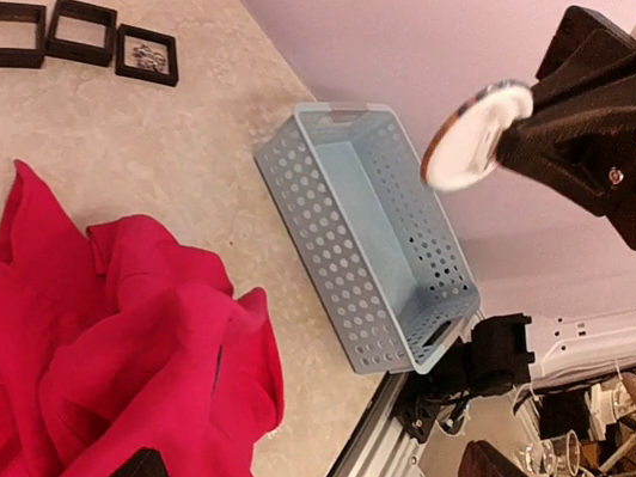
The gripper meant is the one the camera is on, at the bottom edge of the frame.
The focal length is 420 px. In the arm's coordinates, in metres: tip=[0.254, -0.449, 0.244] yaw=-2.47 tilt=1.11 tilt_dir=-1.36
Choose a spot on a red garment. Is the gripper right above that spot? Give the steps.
Red garment: pixel (68, 365)
Going straight down, the gripper lands at: (86, 448)
Offset right in the image ≈ -0.037 m
Offset up in the image ≈ 0.039 m
Image right, in the arm's axes = (cos(yaw), sin(yaw)) = (cos(-2.47), sin(-2.47)) = (-0.783, -0.622)
Image up, in the arm's axes = (-sin(yaw), cos(yaw)) = (0.622, -0.783)
Move = offset right × image right + offset up × image up = -0.037 × (-0.783, -0.622) + 0.039 × (0.622, -0.783) = (0.053, -0.008) m
Goal = tip + move = (0.254, -0.449) + (0.053, -0.008) = (0.307, -0.457) m
Length of the move = √(0.053² + (-0.008)²) = 0.054 m
Lined up (within 0.02 m)? 0.054 ≥ 0.02, so no
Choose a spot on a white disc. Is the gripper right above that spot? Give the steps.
White disc: pixel (458, 159)
Going straight down, the gripper lands at: (86, 448)
Offset right in the image ≈ 0.014 m
Offset up in the image ≈ 0.076 m
Image right, in the arm's axes = (cos(yaw), sin(yaw)) = (cos(-2.47), sin(-2.47)) = (-0.783, -0.622)
Image up, in the arm's axes = (-sin(yaw), cos(yaw)) = (0.622, -0.783)
Move = offset right × image right + offset up × image up = 0.014 × (-0.783, -0.622) + 0.076 × (0.622, -0.783) = (0.036, -0.068) m
Goal = tip + move = (0.254, -0.449) + (0.036, -0.068) = (0.290, -0.517) m
Length of the move = √(0.036² + (-0.068)²) = 0.077 m
Lined up (within 0.02 m)? 0.077 ≥ 0.02, so no
